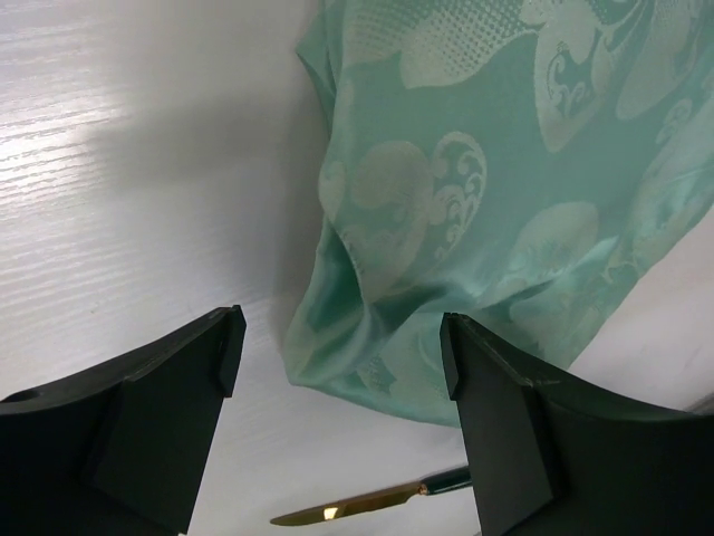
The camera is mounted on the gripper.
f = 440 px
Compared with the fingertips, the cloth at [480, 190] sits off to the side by 5cm right.
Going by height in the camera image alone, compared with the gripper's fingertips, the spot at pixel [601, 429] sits lower.
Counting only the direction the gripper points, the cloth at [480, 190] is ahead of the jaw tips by 4cm.
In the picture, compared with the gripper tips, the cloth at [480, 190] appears higher.
